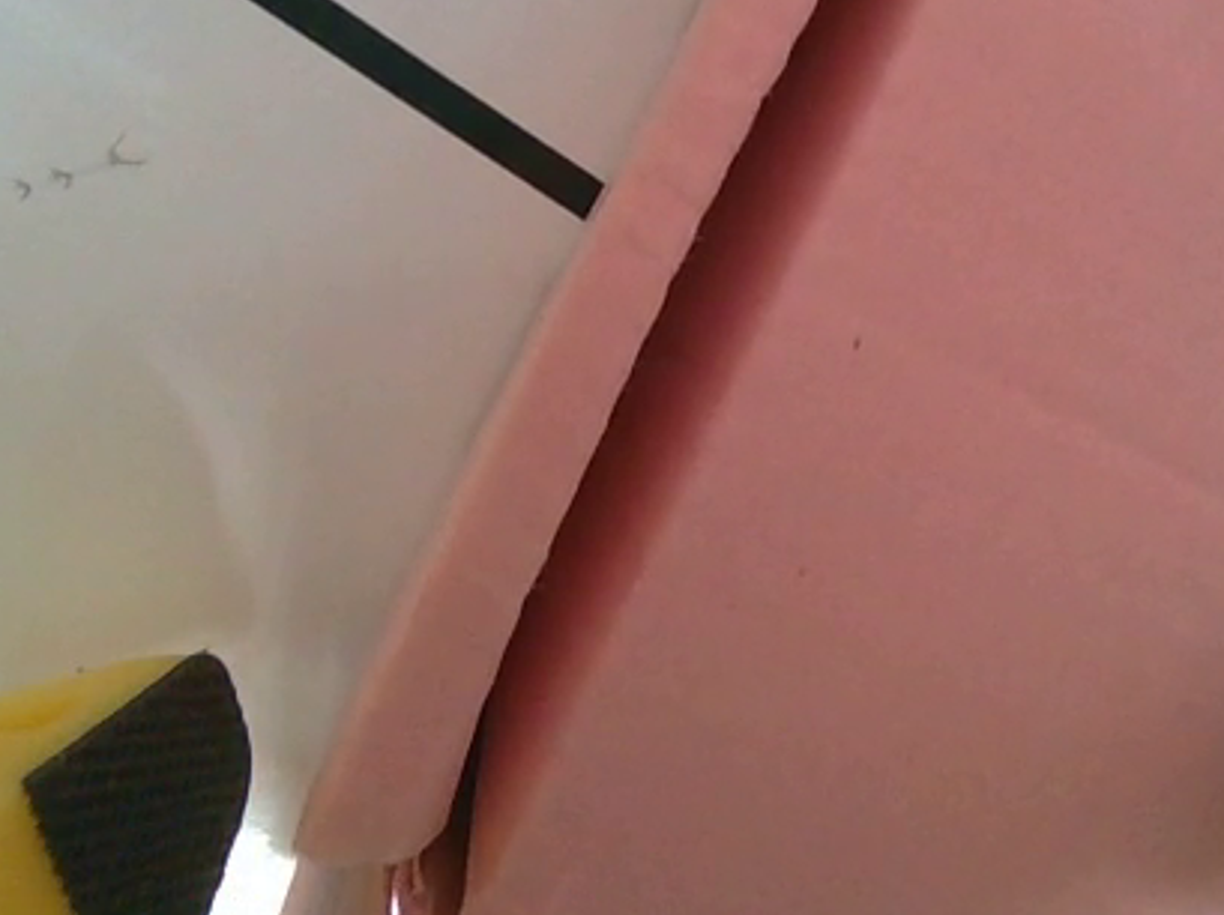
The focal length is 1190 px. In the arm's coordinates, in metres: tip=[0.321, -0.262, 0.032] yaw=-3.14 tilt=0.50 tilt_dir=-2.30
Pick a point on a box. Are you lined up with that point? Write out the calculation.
Box: pixel (1147, 339)
Going straight down, the gripper lands at: (799, 715)
Error right in the picture ≈ 0.020 m
Error up in the picture ≈ 0.031 m
Picture right, in the arm's axes = (cos(yaw), sin(yaw)) = (cos(-3.14), sin(-3.14)) = (-1.000, -0.002)
Picture up, in the arm's axes = (-sin(yaw), cos(yaw)) = (0.002, -1.000)
Move = error right * picture right + error up * picture up = 0.020 * (-1.000, -0.002) + 0.031 * (0.002, -1.000) = (-0.020, -0.031) m
Target = tip + move = (0.321, -0.262) + (-0.020, -0.031) = (0.301, -0.293) m
Distance to move = sqrt((-0.020)^2 + (-0.031)^2) = 0.037 m
Lined up (within 0.02 m)? 0.037 >= 0.02, so no
